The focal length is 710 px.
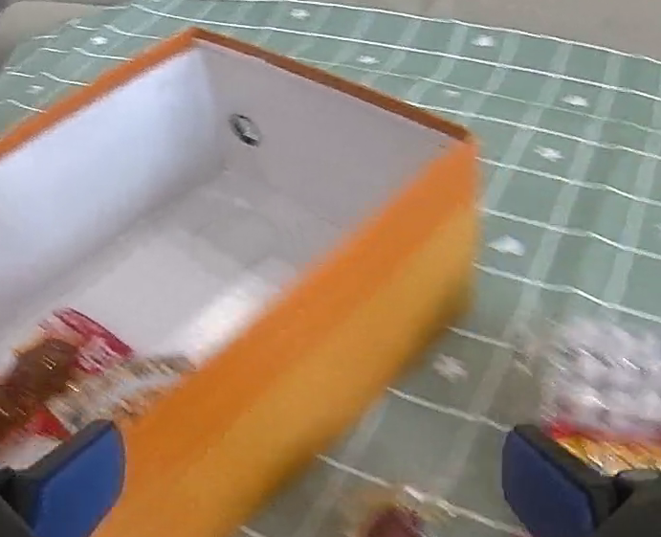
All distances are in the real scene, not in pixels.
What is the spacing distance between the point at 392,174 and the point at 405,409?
0.121 metres

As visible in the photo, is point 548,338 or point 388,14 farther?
point 388,14

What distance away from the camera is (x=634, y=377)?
301 mm

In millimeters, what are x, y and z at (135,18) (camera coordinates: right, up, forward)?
(-211, 270, 725)

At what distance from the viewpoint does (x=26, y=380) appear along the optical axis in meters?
0.372

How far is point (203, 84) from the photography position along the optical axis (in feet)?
1.475

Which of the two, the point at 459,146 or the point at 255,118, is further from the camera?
the point at 255,118

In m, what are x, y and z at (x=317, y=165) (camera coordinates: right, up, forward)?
(-0.008, 0.061, 0.422)

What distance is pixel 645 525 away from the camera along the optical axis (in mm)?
77

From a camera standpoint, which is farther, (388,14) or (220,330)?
(388,14)

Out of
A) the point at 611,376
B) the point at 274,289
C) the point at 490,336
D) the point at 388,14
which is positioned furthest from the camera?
the point at 388,14

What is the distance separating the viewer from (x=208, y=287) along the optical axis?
426mm

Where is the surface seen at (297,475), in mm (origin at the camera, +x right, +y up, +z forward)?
(-16, -97, 330)

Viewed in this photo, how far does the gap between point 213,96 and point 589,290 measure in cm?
26.3

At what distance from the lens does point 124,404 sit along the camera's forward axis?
0.301m

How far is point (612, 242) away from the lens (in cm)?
41.7

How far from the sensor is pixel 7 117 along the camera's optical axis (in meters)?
0.609

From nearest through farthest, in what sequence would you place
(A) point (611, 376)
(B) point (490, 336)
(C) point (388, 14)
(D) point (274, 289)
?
(A) point (611, 376) < (B) point (490, 336) < (D) point (274, 289) < (C) point (388, 14)

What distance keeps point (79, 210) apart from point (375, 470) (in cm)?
23.8

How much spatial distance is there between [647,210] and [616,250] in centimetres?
4.6

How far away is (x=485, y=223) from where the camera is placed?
1.451ft

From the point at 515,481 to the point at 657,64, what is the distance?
540mm

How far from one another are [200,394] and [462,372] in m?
0.166
